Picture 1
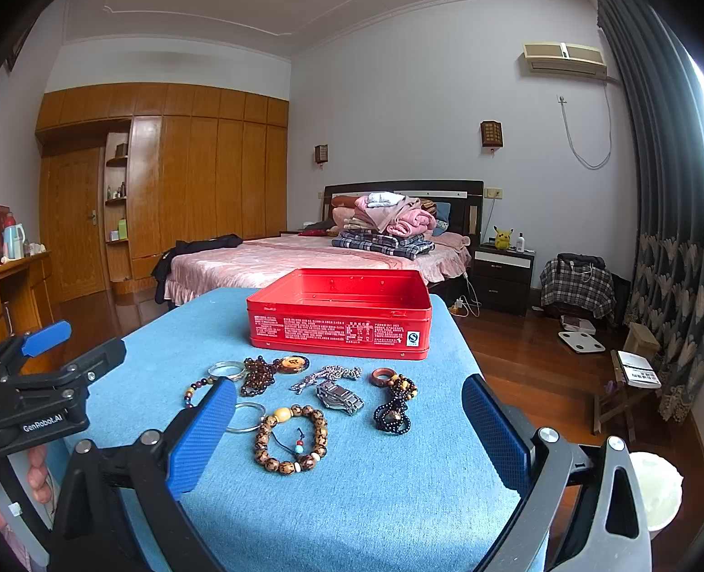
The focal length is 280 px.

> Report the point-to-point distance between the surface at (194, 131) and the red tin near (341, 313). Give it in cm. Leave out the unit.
359.6
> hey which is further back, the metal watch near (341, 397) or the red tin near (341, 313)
red tin
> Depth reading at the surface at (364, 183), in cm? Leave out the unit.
304.8
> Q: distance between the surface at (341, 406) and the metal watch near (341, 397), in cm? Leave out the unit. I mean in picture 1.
0.9
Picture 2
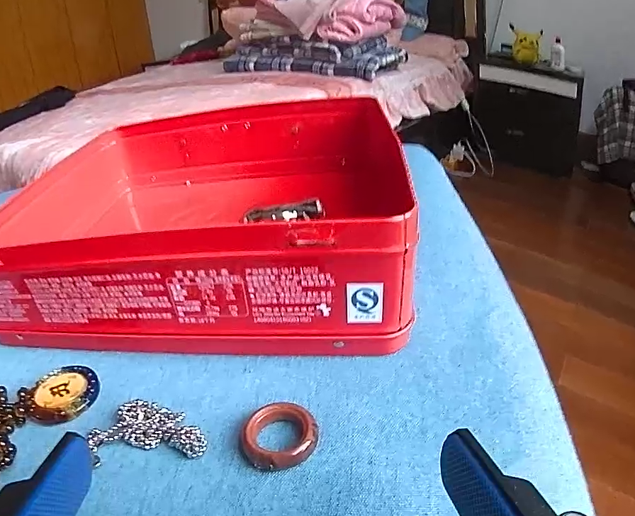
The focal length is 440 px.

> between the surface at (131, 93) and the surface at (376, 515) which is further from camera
surface at (131, 93)
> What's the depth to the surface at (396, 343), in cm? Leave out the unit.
19.2
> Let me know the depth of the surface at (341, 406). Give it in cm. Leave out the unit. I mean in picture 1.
24.5
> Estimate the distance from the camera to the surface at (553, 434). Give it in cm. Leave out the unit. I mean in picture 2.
14.9
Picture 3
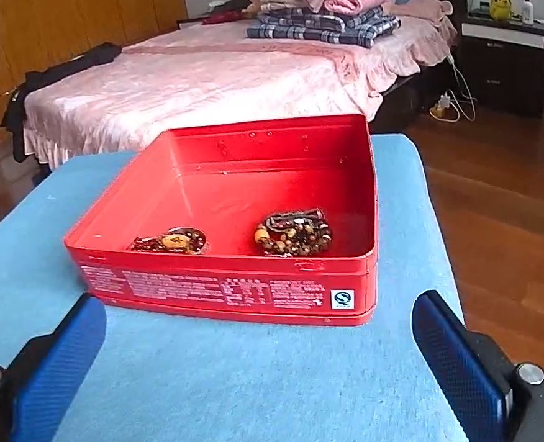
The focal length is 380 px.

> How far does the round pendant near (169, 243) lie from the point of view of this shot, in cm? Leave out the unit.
34.5
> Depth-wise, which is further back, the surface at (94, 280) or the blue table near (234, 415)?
surface at (94, 280)
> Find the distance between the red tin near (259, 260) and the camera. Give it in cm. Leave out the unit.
24.2
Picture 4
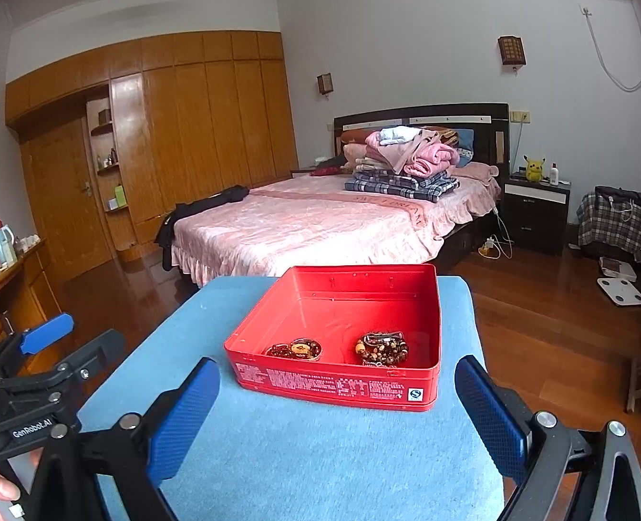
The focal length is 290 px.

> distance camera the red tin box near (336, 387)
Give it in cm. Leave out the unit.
29.0
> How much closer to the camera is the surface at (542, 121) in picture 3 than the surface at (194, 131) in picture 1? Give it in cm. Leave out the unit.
109.3
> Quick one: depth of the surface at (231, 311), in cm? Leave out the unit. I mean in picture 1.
51.1
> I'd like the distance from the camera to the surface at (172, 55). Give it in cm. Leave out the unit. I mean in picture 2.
332.9
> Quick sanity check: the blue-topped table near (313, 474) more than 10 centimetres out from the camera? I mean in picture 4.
yep
